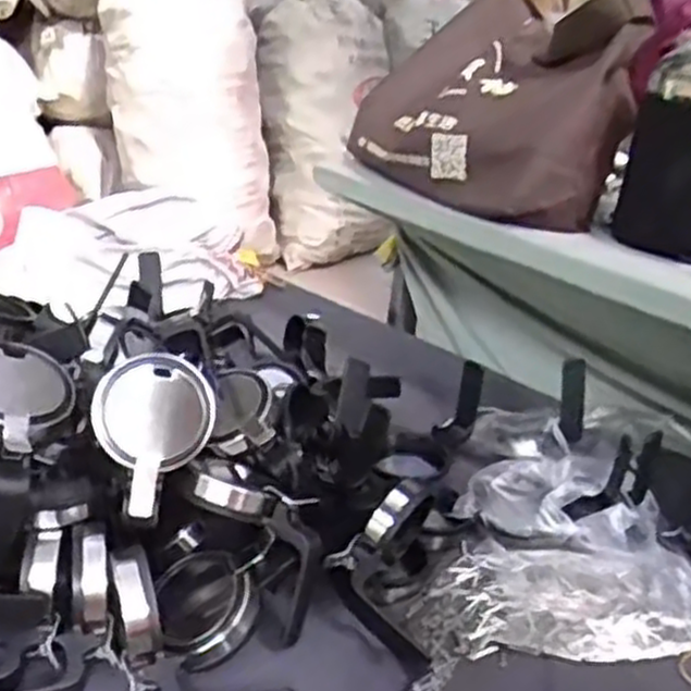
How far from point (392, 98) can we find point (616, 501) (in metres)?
0.469

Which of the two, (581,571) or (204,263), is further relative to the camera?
(204,263)

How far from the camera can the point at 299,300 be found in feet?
3.683

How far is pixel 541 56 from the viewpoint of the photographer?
86.0 centimetres

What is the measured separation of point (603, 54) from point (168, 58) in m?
1.691

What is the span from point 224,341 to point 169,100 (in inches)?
67.33

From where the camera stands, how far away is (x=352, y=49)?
7.553 ft

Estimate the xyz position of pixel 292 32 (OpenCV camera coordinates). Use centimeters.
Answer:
(-14.9, -87.6, 246.0)

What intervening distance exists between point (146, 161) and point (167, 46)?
0.984 ft

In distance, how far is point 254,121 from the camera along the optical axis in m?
2.350

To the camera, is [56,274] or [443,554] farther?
[56,274]

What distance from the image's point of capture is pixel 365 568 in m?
0.557

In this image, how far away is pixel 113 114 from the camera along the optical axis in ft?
7.714

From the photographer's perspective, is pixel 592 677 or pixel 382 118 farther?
pixel 382 118

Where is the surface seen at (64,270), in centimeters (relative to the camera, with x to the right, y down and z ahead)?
(-32.5, -8.7, 101.3)

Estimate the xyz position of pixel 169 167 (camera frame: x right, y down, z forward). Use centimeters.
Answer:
(-47.0, -47.6, 233.8)

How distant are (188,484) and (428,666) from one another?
184 mm

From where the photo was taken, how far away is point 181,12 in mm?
2212

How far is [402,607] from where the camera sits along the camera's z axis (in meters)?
0.581

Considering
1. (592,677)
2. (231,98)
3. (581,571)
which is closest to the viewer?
(592,677)

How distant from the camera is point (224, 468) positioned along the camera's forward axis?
1.934 feet

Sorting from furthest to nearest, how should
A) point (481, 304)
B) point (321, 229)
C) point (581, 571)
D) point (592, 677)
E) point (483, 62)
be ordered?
point (321, 229)
point (481, 304)
point (483, 62)
point (581, 571)
point (592, 677)

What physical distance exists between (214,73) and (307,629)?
197.2cm
